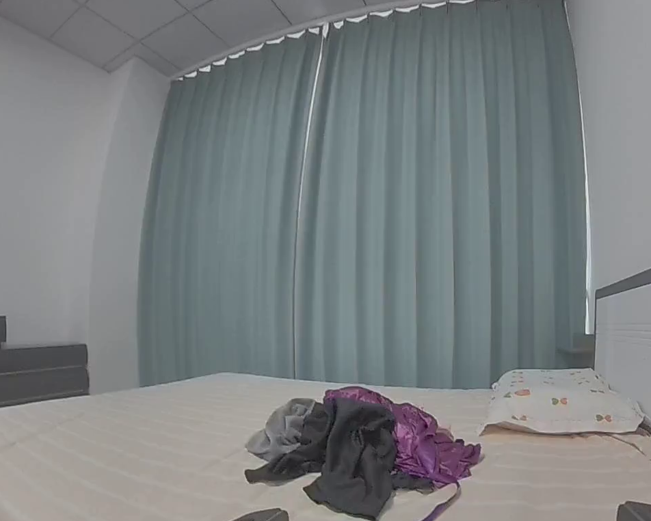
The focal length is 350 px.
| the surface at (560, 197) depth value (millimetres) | 1618 |
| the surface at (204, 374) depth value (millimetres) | 2562 |
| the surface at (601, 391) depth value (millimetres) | 710 |
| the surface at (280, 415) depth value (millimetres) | 760 |
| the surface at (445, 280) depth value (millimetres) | 1832 |
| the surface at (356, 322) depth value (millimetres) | 2044 |
